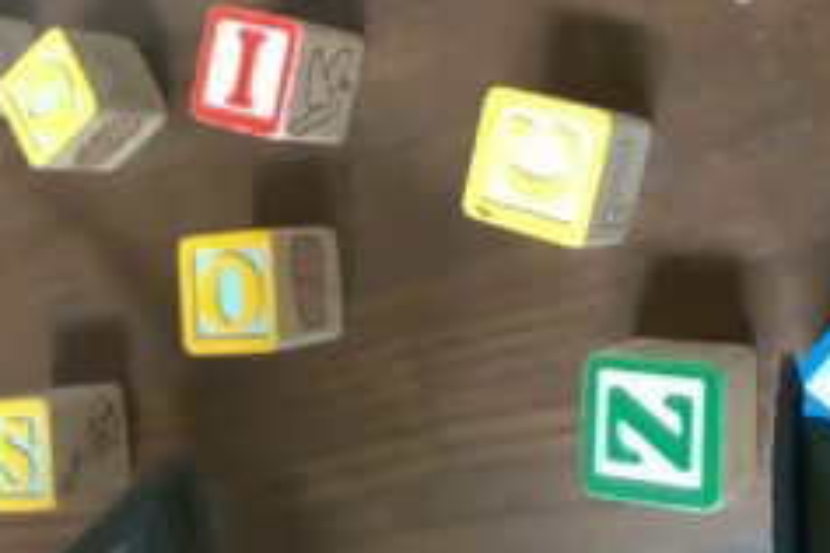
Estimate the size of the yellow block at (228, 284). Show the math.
Real size ~ 2.9 cm
Opposite edges: (226, 236), (233, 351)
Apparent size = sqrt((233 - 226)**2 + (351 - 236)**2) = 115 px
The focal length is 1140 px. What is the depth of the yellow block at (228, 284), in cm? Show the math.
Depth = focal length * real size / apparent size = 1140 * 2.9 / 115 = 28.7 cm
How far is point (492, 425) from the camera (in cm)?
28.3
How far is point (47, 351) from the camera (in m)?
0.353
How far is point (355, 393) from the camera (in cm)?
30.2
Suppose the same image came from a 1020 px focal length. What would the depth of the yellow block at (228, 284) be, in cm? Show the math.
Depth = focal length * real size / apparent size = 1020 * 2.9 / 115 = 25.7 cm
